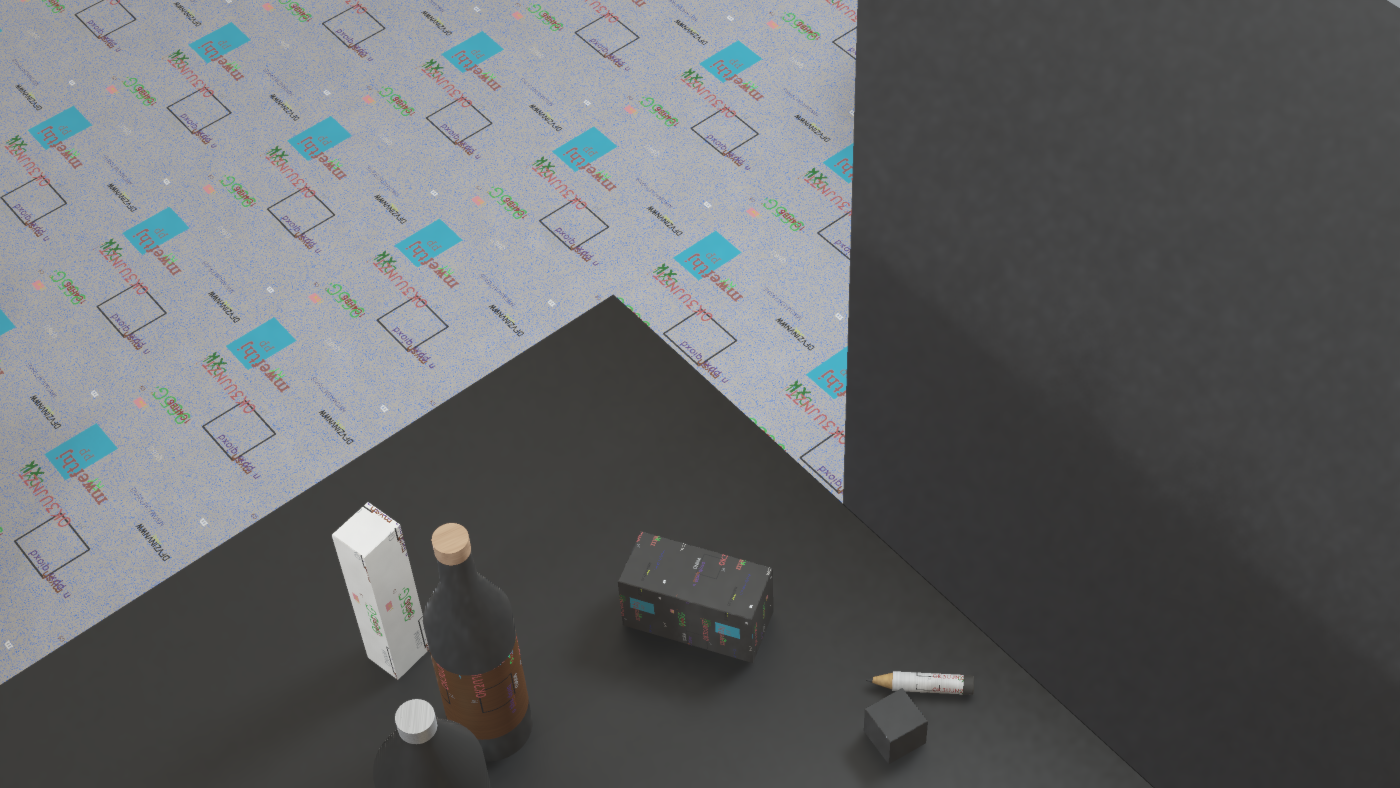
the box @ (x=382, y=589) distance from the bottle @ (x=476, y=649) - 0.5 feet.
camera depth of the marker @ (x=926, y=682) - 6.4 feet.
range to the cube @ (x=895, y=725) - 6.3 feet.
closer: the spot at pixel (x=824, y=122) or the bottle @ (x=476, y=649) - The bottle @ (x=476, y=649).
real distance the cube @ (x=895, y=725) to the marker @ (x=926, y=682) - 0.2 feet.
the box @ (x=382, y=589) depth from viewpoint - 6.2 feet.
